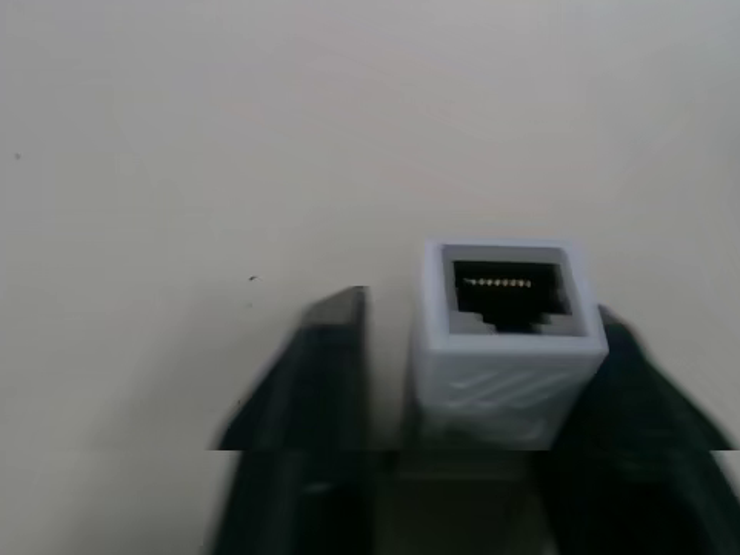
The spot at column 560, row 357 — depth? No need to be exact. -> 3 inches
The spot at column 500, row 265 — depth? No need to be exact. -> 3 inches
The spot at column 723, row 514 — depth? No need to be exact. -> 2 inches
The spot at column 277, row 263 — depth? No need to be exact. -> 4 inches
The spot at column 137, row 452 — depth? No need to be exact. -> 3 inches
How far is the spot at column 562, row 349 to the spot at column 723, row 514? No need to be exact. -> 1 inch
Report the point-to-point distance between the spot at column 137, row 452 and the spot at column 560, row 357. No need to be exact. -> 2 inches
